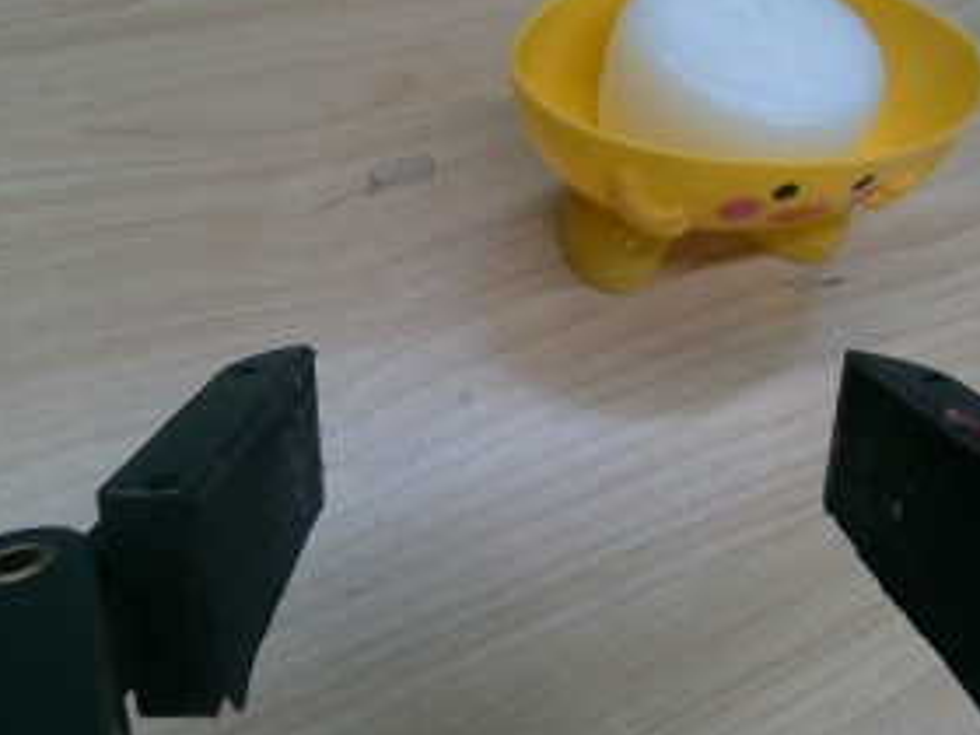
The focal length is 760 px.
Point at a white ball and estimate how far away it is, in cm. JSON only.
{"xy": [743, 71], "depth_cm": 16.6}
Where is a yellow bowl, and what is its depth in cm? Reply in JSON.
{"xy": [652, 190], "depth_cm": 17.0}
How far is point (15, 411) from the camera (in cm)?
16.9
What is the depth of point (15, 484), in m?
0.160
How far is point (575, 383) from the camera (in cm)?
19.3
